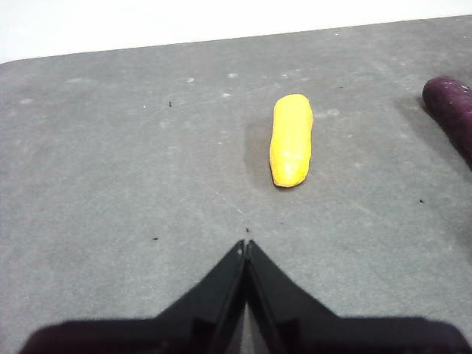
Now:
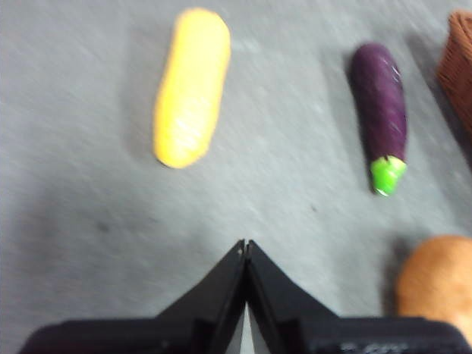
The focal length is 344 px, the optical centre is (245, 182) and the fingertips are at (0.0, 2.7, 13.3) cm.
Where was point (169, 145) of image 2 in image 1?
[280, 169]
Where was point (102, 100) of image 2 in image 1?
[233, 163]
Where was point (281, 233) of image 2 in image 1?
[394, 222]
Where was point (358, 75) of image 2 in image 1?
[432, 103]
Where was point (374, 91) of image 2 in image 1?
[449, 106]
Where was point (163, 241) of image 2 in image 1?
[292, 235]
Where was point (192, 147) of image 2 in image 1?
[296, 167]
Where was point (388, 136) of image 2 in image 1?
out of view
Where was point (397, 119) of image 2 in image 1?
out of view
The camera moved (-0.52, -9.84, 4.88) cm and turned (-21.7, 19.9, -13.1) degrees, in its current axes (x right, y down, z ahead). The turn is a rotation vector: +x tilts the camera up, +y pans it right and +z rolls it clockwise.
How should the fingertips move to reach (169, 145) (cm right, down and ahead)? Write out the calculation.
In image 1: (280, 169)
Lens distortion: small
Corrected for the turn = (280, 169) rotated by (21.7, -19.9, 13.1) degrees = (175, 22)
Shift in y = 22 − 145 = -123 px
Pixels from centre = 22 − 182 = -160 px
Depth = (focal length × move down − pixels from centre × move ahead) ÷ shift = (344 × (-9.84) − (-160) × 4.88) ÷ (-123) = (-3384.96 − (-780.8)) ÷ (-123) = -2604.16 ÷ (-123) = 21.2 cm
Right of the camera = (x − centre x) × depth ÷ focal length = (169 − 245) × 21.2 ÷ 344 = -4.7 cm
Down from the camera = (y − centre y) × depth ÷ focal length = (145 − 182) × 21.2 ÷ 344 = -2.3 cm
From the fingertips = (right, down, depth) − fingertips = (-4.7, -2.3, 21.2) − (0.0, 2.7, 13.3) = (-4.7, -5.0, 7.9) cm
If I closed now, would that point be between the fingertips? no
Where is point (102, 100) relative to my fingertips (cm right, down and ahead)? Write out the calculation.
In image 1: (233, 163)
Lens distortion: small
Corrected for the turn = (233, 163) rotated by (21.7, -19.9, 13.1) degrees = (121, -3)
Shift in y = -3 − 100 = -103 px
Pixels from centre = -3 − 182 = -185 px
Depth = (focal length × move down − pixels from centre × move ahead) ÷ shift = (344 × (-9.84) − (-185) × 4.88) ÷ (-103) = (-3384.96 − (-902.8)) ÷ (-103) = -2482.16 ÷ (-103) = 24.1 cm
Right of the camera = (x − centre x) × depth ÷ focal length = (102 − 245) × 24.1 ÷ 344 = -10.0 cm
Down from the camera = (y − centre y) × depth ÷ focal length = (100 − 182) × 24.1 ÷ 344 = -5.7 cm
From the fingertips = (right, down, depth) − fingertips = (-10.0, -5.7, 24.1) − (0.0, 2.7, 13.3) = (-10.0, -8.4, 10.8) cm
If I closed now, would that point be between the fingertips? no
